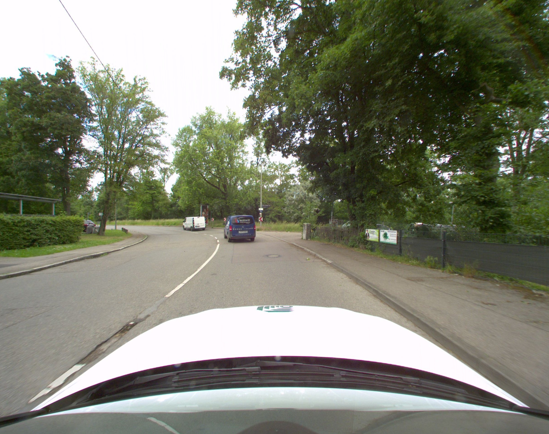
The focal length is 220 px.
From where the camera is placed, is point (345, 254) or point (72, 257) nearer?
point (345, 254)

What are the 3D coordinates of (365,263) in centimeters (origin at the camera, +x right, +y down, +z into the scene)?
(274, 138, 664)

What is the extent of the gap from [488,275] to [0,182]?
3051 cm

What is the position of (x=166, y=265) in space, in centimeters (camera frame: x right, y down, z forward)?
(-374, 165, 755)

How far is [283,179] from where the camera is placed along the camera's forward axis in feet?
160

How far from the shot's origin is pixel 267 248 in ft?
37.5

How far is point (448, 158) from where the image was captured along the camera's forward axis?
22.5 feet

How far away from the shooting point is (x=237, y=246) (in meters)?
12.9

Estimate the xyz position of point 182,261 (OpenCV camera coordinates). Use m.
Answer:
(-3.43, 1.65, 8.16)

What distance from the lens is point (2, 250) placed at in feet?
34.7

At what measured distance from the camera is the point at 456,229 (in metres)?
10.7

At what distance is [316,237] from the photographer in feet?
46.3

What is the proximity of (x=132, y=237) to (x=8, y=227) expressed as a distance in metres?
11.2

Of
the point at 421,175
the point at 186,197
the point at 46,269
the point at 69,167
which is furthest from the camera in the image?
the point at 186,197

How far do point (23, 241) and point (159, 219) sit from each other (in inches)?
1995

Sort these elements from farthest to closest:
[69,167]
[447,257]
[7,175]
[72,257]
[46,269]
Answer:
1. [7,175]
2. [69,167]
3. [72,257]
4. [46,269]
5. [447,257]

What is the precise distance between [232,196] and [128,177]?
17572 mm

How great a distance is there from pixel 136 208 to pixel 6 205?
37.6m

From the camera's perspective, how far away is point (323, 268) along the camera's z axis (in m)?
6.44

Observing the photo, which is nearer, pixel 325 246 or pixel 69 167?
pixel 325 246

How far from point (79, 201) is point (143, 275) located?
63.2 feet

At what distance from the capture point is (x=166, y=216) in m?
59.9
